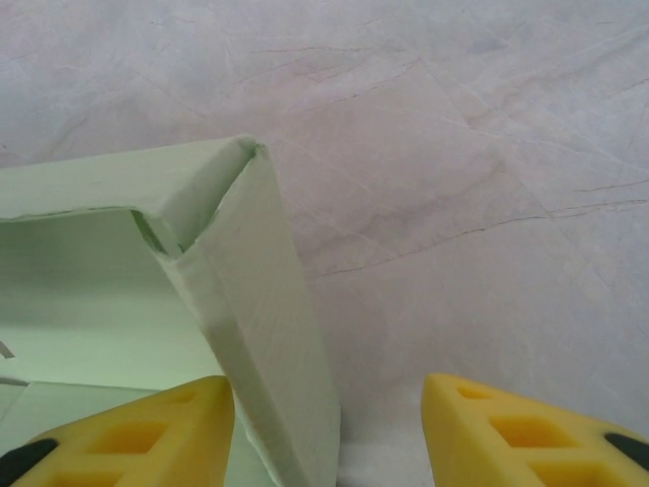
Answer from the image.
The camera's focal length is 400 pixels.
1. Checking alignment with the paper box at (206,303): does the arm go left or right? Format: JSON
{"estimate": "left"}
